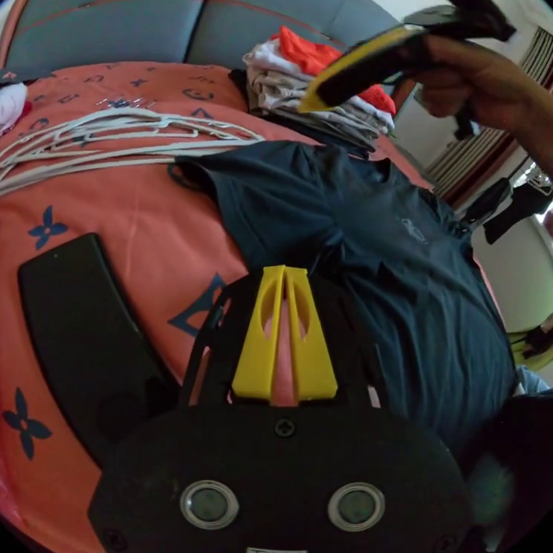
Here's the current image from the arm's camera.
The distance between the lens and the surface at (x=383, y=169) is 70.8 cm.
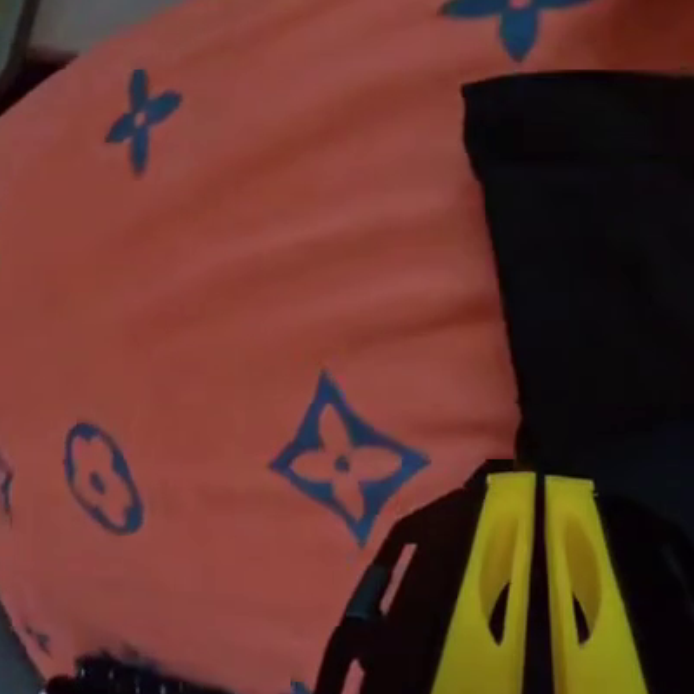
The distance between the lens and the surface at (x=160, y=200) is 32.5 cm.
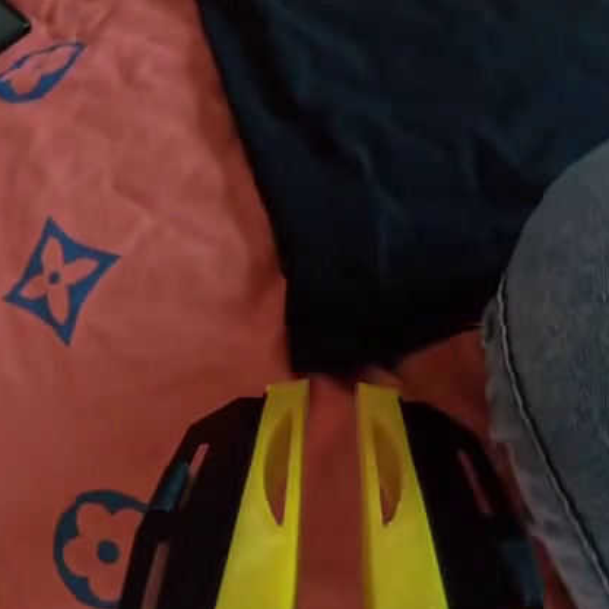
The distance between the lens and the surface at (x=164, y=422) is 23.7 cm.
